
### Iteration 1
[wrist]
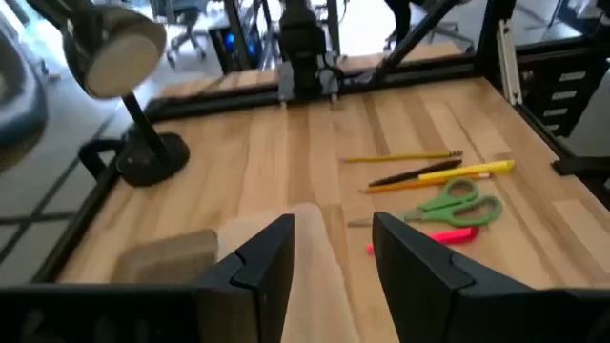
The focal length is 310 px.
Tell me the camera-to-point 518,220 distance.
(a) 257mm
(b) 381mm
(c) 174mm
(b) 381mm

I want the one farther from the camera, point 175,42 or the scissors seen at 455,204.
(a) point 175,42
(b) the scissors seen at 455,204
(a) point 175,42


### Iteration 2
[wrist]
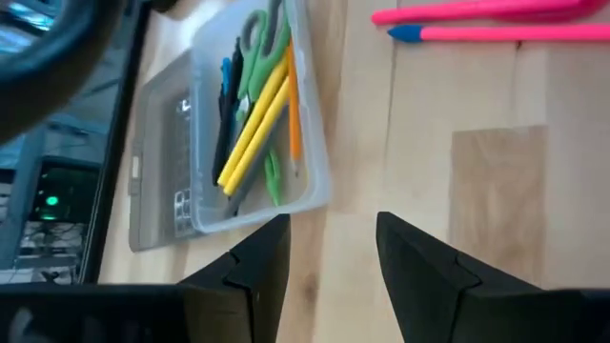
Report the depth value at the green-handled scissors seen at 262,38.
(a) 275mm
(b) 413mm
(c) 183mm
(a) 275mm

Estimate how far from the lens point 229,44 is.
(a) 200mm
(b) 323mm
(b) 323mm

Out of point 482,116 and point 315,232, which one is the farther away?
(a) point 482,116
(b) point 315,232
(b) point 315,232

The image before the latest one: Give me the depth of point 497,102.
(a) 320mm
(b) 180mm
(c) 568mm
(c) 568mm

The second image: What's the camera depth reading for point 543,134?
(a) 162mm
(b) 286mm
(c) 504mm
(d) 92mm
(a) 162mm

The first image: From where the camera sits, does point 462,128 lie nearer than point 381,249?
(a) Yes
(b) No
(b) No

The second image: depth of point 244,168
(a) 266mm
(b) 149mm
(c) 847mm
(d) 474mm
(a) 266mm

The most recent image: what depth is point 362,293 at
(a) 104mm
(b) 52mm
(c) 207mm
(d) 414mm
(c) 207mm

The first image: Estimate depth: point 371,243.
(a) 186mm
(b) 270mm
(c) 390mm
(c) 390mm

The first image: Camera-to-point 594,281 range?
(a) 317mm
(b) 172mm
(a) 317mm

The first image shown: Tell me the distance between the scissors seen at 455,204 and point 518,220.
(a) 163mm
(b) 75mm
(b) 75mm

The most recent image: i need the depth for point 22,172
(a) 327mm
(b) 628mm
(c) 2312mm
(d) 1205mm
(c) 2312mm

